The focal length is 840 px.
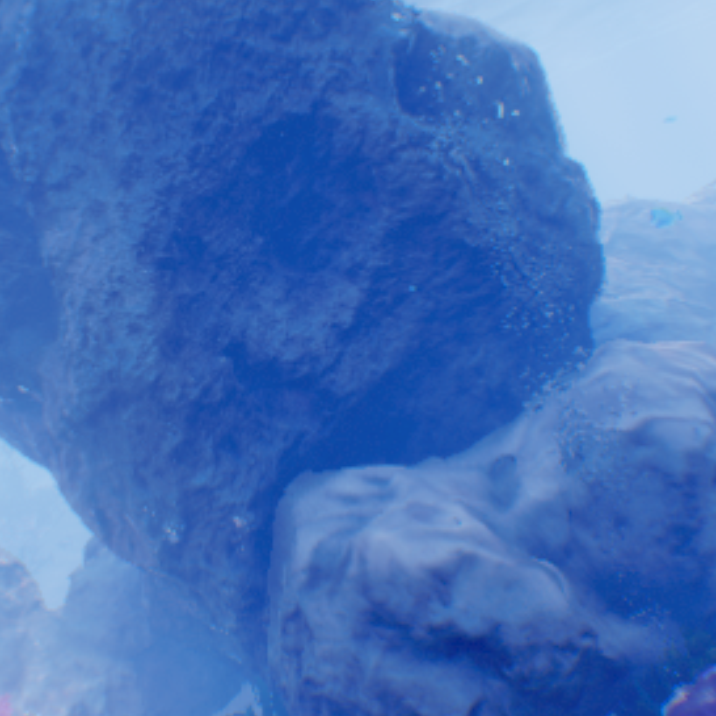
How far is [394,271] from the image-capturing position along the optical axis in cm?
1009

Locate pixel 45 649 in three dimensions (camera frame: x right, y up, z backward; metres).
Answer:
(-4.52, -4.11, -11.88)

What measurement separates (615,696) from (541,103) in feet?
22.2

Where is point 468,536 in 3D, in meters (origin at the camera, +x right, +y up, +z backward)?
(0.92, -1.57, -8.01)

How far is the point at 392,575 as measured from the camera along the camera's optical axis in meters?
8.09

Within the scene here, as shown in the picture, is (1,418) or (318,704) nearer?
(318,704)

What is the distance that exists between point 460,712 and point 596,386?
154 inches

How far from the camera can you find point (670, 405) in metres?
9.59

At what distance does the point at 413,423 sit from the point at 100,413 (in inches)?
154

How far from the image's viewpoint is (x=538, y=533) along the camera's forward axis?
29.4 feet

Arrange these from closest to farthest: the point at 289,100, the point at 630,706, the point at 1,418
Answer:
the point at 630,706, the point at 289,100, the point at 1,418

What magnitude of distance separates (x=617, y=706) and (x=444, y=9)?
29.0 m

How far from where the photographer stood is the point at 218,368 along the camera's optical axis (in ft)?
31.9

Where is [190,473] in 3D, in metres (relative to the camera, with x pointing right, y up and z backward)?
(-1.97, -1.28, -9.53)

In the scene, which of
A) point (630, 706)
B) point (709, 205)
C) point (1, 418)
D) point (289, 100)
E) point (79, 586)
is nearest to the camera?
point (630, 706)

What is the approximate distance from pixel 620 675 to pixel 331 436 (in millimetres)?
3855

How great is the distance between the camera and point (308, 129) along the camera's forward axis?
31.2 feet

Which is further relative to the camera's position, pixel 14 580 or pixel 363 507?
pixel 14 580

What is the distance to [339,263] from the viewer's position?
10268 mm

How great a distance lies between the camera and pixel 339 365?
1013 cm

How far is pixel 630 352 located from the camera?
10.7 meters

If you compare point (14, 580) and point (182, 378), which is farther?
point (14, 580)

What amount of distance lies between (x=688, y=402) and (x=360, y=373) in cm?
353
